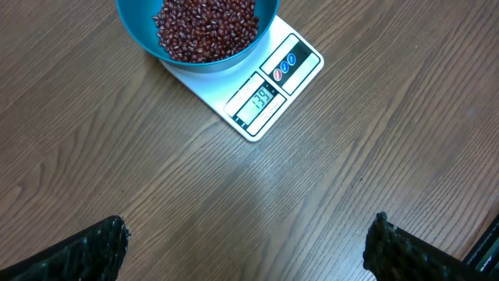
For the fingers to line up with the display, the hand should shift 1.1 cm right.
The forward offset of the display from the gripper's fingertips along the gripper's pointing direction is 24.7 cm.
